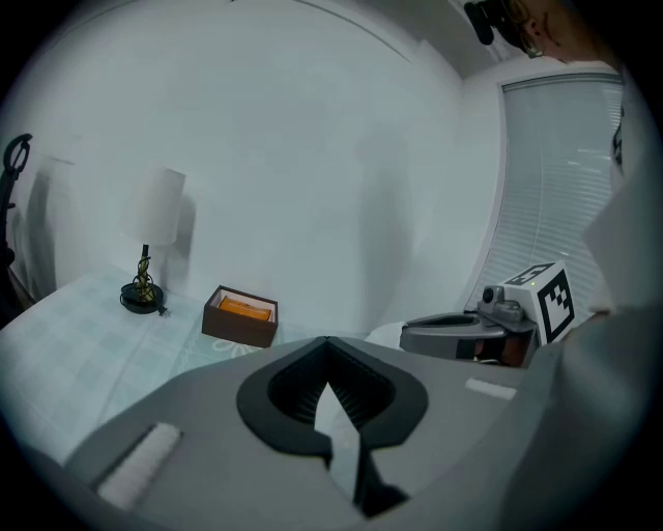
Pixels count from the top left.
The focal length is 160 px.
The actual distance between the surface at (322,243) and the surface at (393,140) is close to 508 mm.
The surface at (361,336) and the surface at (221,229) are 703 mm apart.
Checking the surface at (221,229) against the surface at (322,243), the one with less depth is the surface at (221,229).
